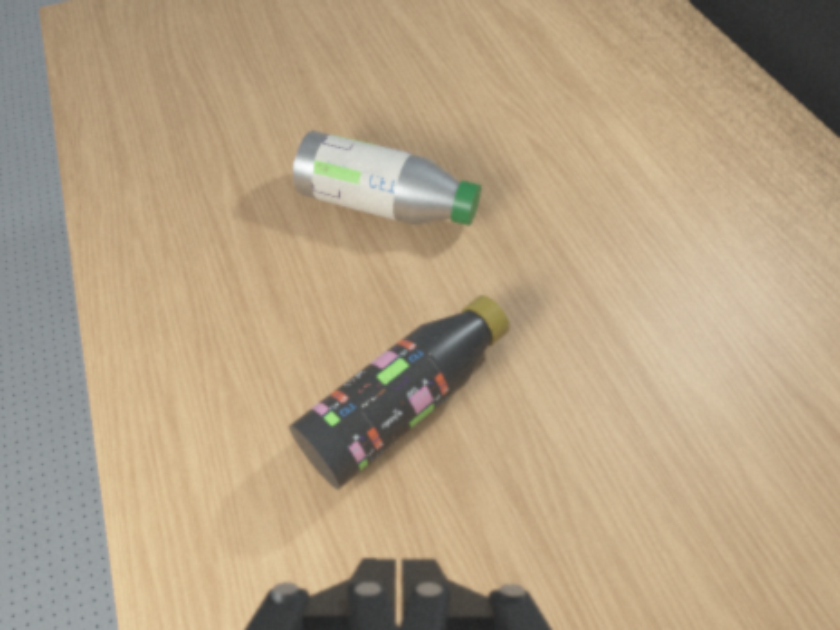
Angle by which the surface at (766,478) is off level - 0°
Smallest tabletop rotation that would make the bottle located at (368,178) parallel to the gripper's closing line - 21°
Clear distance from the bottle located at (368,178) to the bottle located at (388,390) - 6.9cm
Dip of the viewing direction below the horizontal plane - 55°
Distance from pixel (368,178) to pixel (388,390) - 17.1cm
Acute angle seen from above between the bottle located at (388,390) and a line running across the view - 43°
